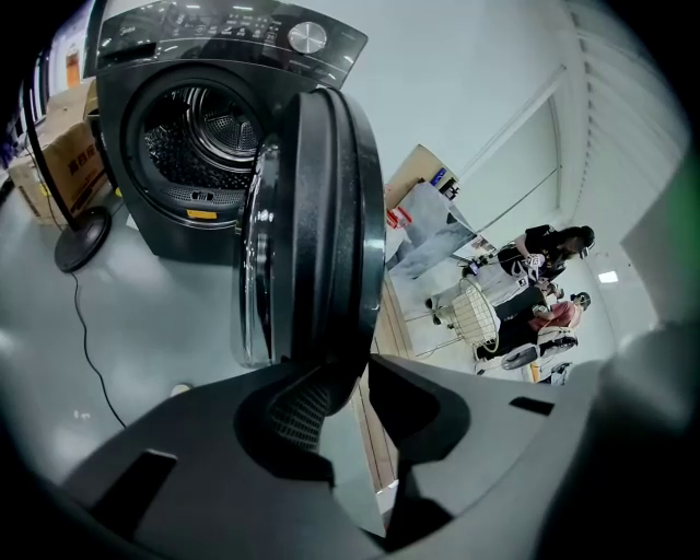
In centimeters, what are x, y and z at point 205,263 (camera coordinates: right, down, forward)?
(-61.3, -6.4, 57.0)

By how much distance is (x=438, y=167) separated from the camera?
3.723 ft

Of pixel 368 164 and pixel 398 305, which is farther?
pixel 398 305

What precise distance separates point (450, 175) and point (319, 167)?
1676 mm

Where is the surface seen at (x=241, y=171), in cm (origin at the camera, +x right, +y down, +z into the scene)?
(-53.2, -52.7, 64.3)

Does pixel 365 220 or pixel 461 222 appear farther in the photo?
pixel 461 222

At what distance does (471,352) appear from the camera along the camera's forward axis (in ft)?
5.586

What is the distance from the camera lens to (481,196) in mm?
1712

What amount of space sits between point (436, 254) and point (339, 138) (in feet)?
5.060

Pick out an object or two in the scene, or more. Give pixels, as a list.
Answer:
- drum [207, 127]

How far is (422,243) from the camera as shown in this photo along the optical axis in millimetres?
1205

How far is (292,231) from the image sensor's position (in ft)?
0.249

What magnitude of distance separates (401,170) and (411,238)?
561 millimetres

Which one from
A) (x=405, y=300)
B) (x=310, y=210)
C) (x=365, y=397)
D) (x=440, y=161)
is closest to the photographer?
(x=310, y=210)

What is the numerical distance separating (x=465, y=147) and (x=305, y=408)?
1761 millimetres

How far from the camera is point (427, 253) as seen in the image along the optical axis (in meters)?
1.343

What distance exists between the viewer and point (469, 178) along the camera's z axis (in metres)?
1.435

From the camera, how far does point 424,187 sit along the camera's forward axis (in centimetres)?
117.9
